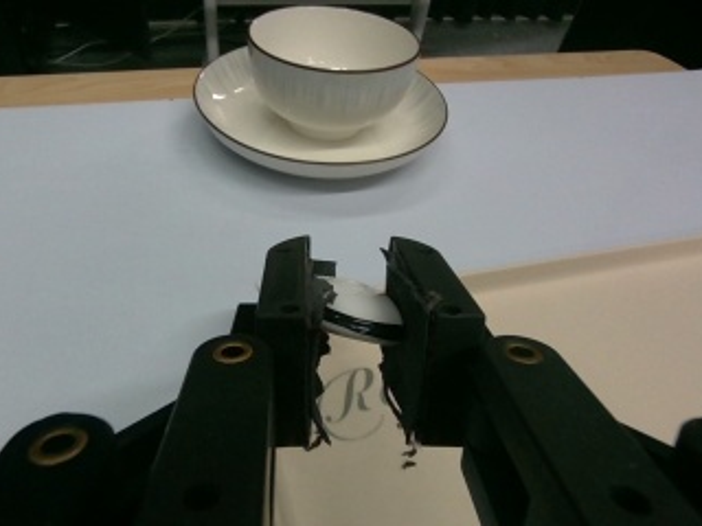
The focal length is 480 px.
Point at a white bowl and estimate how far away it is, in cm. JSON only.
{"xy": [332, 53], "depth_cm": 35.9}
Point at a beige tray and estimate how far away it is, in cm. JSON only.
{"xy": [652, 312], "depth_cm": 26.1}
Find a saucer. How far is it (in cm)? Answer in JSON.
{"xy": [251, 130], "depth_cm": 34.1}
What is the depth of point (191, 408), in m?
0.061
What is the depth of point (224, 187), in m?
0.310
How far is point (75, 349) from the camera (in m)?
0.220
